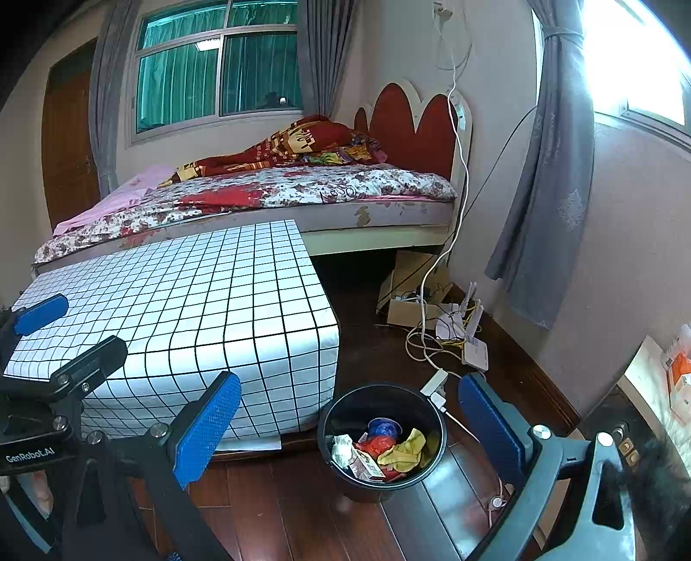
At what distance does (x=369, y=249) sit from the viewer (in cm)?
104.1

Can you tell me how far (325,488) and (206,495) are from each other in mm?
312

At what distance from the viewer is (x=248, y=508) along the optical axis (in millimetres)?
457

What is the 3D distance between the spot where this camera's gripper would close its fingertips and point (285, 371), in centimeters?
28.8

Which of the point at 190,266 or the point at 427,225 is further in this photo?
the point at 427,225

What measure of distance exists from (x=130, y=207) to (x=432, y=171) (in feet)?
4.593

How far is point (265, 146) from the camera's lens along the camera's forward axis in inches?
64.06

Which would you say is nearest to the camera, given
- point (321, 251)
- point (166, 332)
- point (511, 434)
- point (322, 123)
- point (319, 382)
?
point (511, 434)

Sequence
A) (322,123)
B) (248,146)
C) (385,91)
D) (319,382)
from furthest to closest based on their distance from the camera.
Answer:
(248,146), (322,123), (385,91), (319,382)

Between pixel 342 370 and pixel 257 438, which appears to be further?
pixel 342 370

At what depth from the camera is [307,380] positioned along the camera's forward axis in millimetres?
423

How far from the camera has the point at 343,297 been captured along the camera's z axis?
120.8 centimetres

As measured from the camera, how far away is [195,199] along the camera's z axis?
744 mm

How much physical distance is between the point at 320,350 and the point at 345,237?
0.659 meters

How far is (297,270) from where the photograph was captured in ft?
1.707

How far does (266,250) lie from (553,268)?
73.3cm

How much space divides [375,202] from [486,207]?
45.8cm

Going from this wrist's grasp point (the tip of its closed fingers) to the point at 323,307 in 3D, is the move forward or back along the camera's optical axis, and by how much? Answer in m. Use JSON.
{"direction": "forward", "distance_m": 0.286}

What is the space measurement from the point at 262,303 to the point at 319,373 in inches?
5.87

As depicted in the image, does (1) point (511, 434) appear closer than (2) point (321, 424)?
Yes

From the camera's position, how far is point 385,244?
3.456 feet

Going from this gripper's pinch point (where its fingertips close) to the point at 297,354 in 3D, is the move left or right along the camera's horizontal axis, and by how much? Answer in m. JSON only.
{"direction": "left", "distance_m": 0.075}

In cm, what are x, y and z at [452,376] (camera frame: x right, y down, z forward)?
(36.4, 27.4, 84.3)

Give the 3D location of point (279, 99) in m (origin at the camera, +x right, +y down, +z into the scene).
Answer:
(-0.592, -1.713, 1.772)

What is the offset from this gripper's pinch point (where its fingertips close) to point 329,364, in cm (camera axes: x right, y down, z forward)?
(-3.1, 7.1, 28.8)

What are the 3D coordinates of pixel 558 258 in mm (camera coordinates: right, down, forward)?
(543, -101, 520)

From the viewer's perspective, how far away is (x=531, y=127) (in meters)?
0.597
